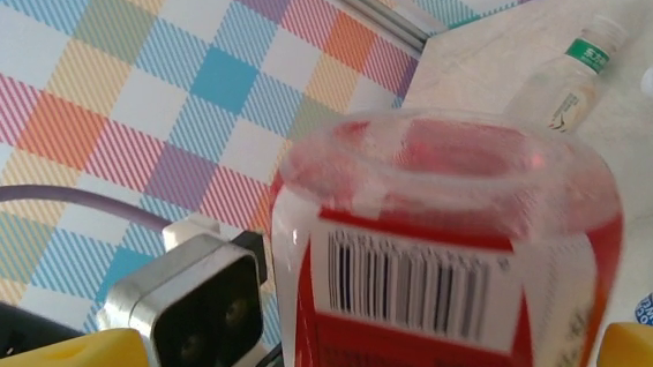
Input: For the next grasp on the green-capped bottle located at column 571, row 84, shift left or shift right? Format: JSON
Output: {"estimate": "right"}
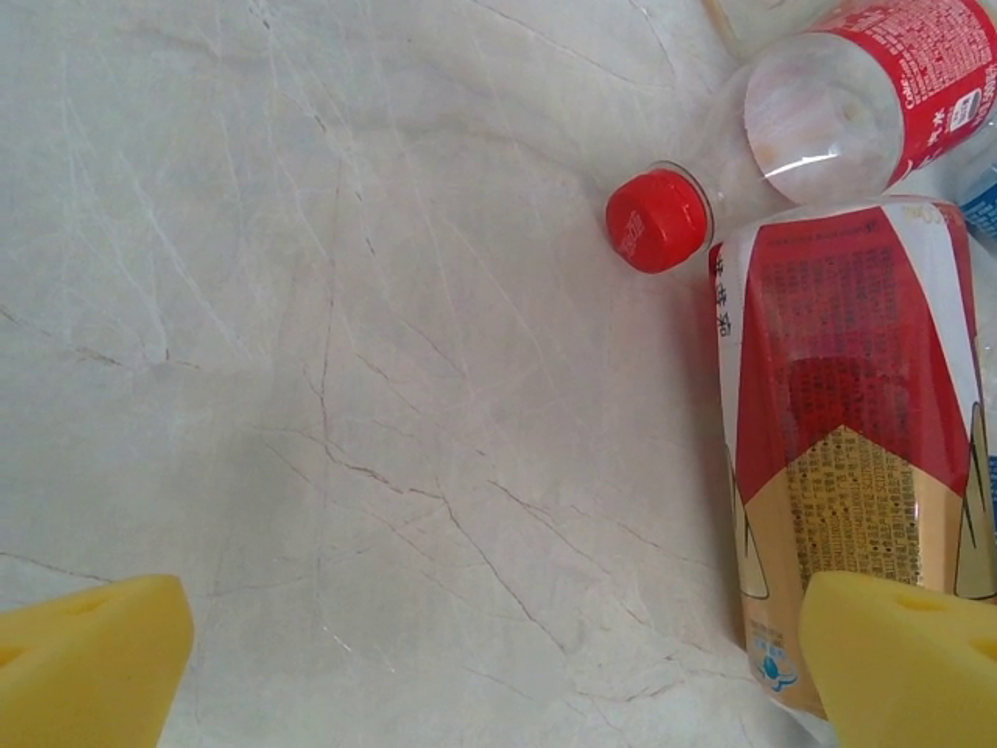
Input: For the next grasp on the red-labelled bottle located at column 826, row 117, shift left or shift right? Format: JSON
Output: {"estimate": "right"}
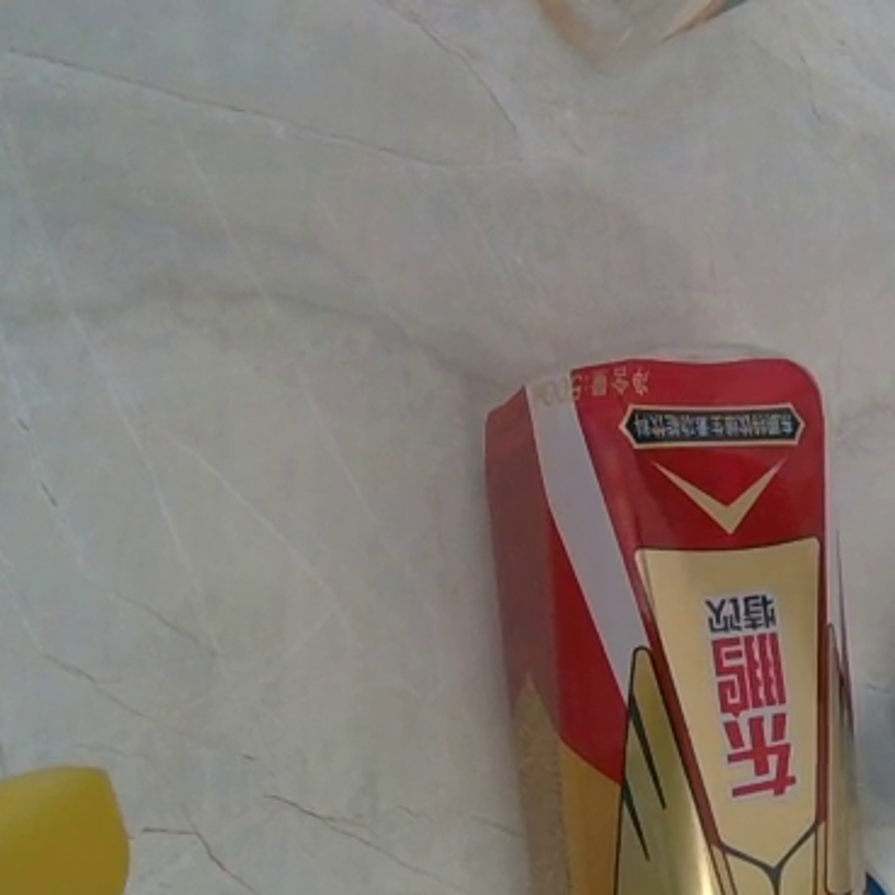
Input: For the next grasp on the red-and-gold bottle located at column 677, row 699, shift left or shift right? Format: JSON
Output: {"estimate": "right"}
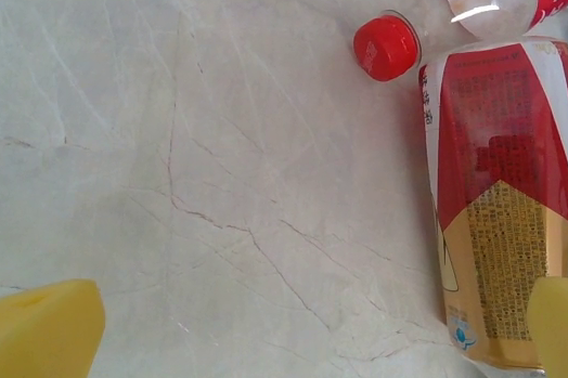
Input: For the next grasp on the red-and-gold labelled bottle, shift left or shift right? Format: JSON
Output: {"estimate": "right"}
